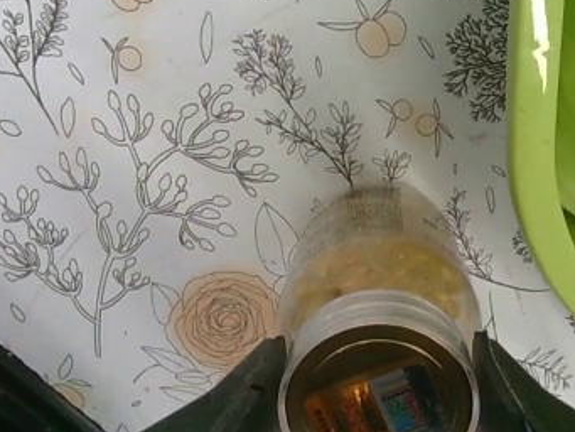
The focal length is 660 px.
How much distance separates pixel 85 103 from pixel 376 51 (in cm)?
8.6

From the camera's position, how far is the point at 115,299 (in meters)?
0.227

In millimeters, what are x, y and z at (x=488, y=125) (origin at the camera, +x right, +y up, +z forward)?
(63, 28, 202)

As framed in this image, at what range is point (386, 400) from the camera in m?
0.129

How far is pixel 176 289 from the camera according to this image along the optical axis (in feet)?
0.739

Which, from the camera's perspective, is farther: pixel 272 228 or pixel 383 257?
pixel 272 228

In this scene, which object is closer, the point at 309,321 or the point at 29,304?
the point at 309,321

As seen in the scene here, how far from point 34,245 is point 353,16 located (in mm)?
121

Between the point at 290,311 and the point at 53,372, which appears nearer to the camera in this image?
the point at 290,311

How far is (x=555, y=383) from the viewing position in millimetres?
234

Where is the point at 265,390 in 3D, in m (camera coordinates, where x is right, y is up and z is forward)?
(-0.004, -0.030, 0.114)

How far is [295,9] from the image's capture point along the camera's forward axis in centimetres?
19.4

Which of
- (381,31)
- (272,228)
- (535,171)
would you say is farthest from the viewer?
(272,228)

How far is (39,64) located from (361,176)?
0.097 m

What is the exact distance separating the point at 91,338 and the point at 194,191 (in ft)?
0.210

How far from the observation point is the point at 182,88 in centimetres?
20.3

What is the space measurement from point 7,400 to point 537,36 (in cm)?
21.2

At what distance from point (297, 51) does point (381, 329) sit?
0.101 meters

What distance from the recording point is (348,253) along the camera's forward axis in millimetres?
158

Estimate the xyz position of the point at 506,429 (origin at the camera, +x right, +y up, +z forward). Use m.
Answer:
(0.035, -0.034, 0.100)

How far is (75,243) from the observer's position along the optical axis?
0.221m

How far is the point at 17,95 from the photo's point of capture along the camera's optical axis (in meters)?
0.205

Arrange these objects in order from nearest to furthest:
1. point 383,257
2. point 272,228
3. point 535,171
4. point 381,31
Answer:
point 535,171 < point 383,257 < point 381,31 < point 272,228
